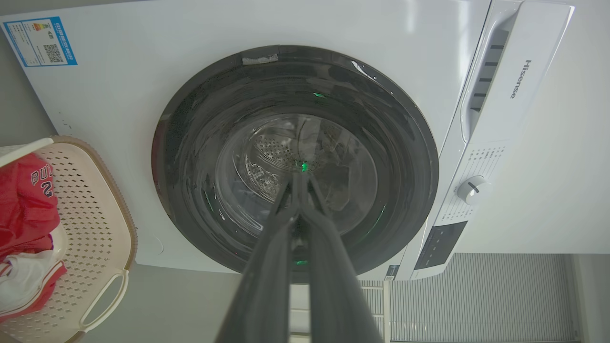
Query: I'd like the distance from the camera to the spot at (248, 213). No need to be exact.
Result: approximately 0.50 meters
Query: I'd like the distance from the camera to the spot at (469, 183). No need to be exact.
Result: approximately 0.44 meters
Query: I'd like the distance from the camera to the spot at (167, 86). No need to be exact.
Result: approximately 0.36 meters
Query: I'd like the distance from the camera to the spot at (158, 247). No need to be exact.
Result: approximately 0.59 meters
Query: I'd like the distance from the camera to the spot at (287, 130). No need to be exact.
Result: approximately 0.41 meters
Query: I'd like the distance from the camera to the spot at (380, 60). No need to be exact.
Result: approximately 0.32 meters
